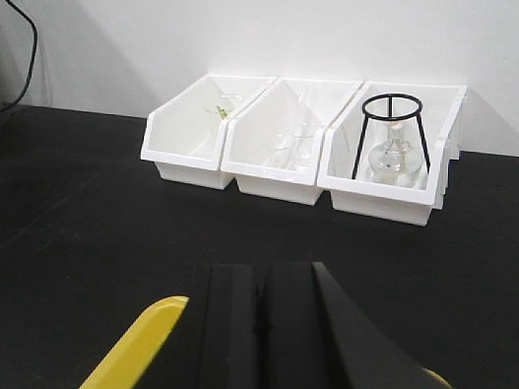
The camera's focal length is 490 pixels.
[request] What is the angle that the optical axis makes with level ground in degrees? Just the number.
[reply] 34
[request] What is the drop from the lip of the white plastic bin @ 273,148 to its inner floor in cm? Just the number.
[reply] 10.0
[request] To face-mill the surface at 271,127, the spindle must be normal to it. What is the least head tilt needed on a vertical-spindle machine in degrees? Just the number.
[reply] 86
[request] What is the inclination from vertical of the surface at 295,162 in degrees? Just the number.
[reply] 87
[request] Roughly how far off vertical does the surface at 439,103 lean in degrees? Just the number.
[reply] 35
